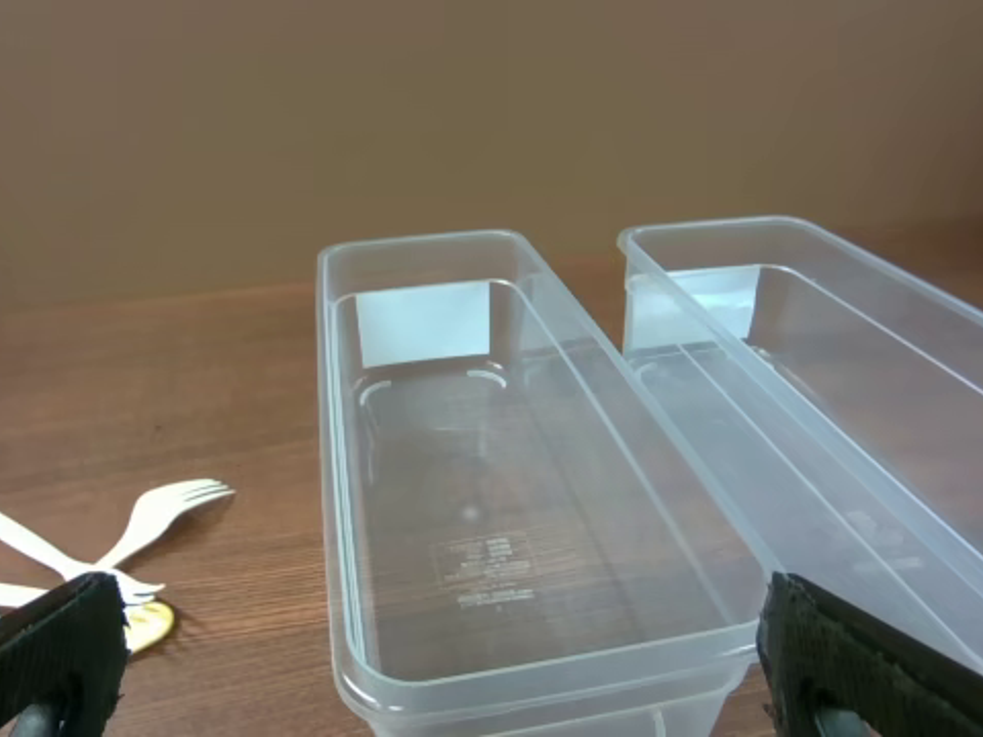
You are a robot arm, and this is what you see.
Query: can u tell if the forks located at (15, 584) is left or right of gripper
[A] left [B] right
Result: A
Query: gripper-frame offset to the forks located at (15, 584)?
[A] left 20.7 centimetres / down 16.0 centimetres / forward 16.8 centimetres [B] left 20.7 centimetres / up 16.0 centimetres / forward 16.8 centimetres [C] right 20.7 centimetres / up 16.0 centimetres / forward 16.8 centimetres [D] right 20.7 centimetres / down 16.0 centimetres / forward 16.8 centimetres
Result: A
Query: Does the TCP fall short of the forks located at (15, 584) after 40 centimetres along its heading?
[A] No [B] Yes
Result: A
